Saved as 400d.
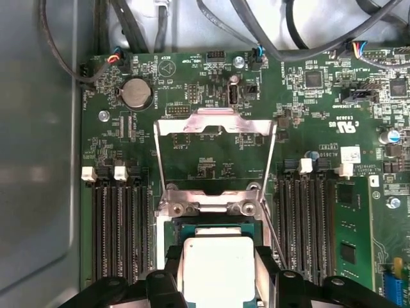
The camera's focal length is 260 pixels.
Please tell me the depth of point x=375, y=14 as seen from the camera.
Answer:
6.4 in
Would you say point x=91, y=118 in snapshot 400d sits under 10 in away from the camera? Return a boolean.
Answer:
True
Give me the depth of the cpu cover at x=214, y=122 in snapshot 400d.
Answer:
5.0 in
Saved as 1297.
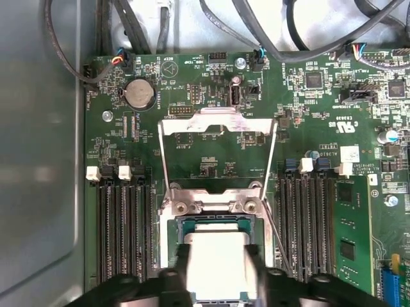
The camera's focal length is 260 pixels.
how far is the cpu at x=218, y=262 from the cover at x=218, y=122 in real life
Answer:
3.5 in
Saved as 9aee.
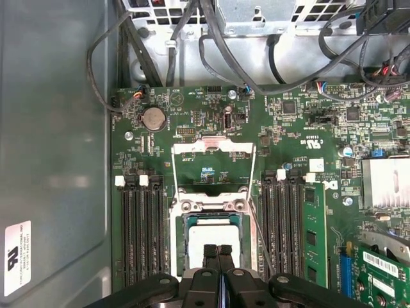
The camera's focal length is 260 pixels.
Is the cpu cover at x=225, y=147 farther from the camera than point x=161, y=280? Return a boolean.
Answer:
True
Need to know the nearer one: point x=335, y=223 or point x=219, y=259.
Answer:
Point x=219, y=259
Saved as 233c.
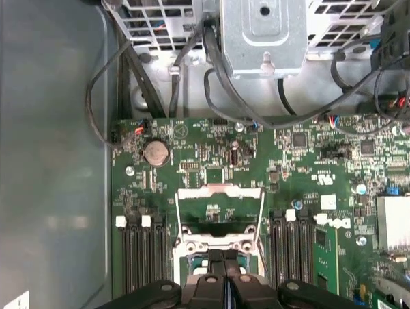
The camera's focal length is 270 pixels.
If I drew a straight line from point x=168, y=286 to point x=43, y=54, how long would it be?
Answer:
5.2 in
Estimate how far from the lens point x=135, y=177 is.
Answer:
9.2 in
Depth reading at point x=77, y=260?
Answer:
7.0 in
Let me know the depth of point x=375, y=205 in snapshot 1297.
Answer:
6.8 in
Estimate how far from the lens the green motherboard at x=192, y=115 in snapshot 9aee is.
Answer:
9.1 in
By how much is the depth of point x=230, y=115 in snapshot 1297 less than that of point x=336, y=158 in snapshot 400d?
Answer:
1.8 in
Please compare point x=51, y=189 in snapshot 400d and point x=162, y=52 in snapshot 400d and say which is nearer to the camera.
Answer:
Point x=51, y=189 in snapshot 400d
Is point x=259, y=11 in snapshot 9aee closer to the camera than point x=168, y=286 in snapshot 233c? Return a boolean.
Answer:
False
